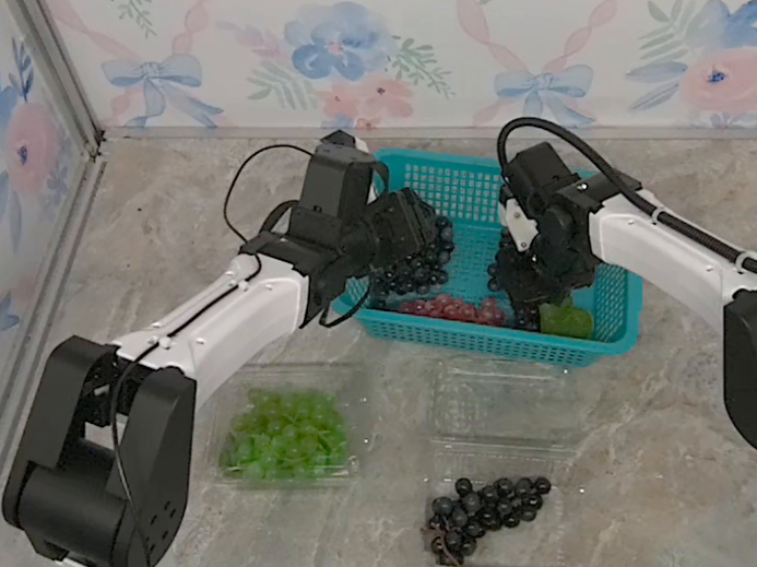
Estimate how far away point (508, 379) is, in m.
0.98
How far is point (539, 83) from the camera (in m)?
1.21
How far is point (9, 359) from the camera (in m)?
1.05
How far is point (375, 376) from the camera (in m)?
0.98
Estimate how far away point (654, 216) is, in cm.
70.0
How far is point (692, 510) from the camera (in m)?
0.88
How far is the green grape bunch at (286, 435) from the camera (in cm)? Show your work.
Endpoints: (286, 388), (286, 482)
Physical size ≈ 9.7 cm
Size in the image = 482 − 388 = 94 px
Focal length ≈ 820 px
Depth = focal length × physical size / size in the image = 820 × 9.7 / 94 = 84.6 cm
